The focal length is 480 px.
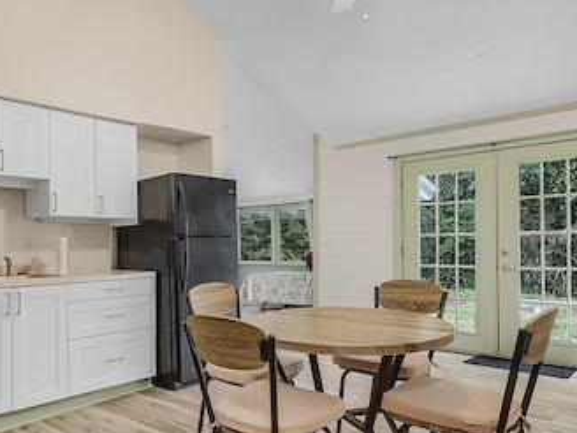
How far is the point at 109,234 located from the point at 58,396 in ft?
5.03

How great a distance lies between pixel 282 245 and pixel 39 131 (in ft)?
21.9

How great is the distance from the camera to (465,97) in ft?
16.7

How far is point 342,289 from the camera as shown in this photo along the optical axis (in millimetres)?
6109

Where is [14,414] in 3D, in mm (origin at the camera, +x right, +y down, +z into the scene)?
(-1732, 1259, 2640)

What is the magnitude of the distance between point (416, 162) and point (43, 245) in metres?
4.10

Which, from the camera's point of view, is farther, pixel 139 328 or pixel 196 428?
pixel 139 328

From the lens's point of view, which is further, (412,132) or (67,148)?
(412,132)

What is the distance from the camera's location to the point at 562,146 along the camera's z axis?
5.07 metres

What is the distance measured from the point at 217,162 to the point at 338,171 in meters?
2.18

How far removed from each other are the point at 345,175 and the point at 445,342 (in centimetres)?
435

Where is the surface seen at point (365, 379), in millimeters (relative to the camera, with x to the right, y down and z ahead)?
(611, 1390, 4142)

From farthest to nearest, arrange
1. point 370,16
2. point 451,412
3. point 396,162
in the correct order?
1. point 396,162
2. point 370,16
3. point 451,412

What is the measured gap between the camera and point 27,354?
269 centimetres

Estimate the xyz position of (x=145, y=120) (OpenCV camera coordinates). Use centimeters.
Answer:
(-121, -79, 387)

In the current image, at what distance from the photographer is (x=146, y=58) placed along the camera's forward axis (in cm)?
396

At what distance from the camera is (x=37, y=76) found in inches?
123

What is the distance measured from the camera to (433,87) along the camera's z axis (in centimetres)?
498

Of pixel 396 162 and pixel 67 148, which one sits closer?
pixel 67 148

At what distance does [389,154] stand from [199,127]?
8.11 ft

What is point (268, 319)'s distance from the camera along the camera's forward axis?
2384mm

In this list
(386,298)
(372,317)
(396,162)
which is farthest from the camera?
(396,162)

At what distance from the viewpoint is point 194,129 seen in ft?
14.2
